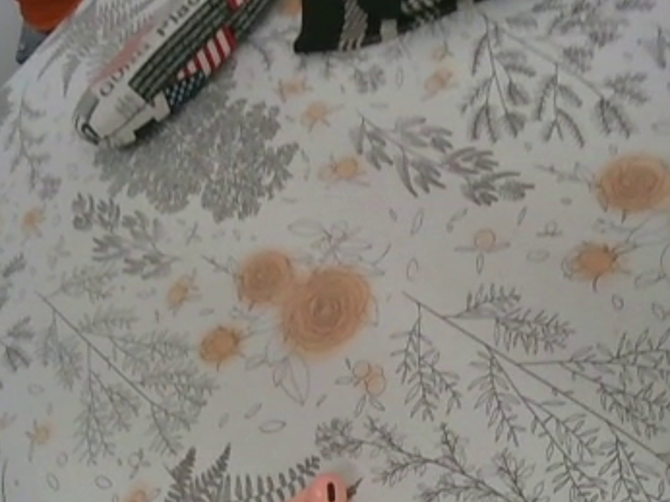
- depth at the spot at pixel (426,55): 16 in
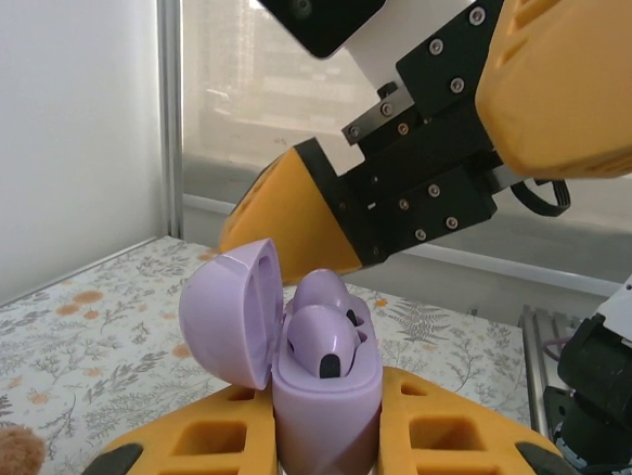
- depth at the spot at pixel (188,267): 31 in
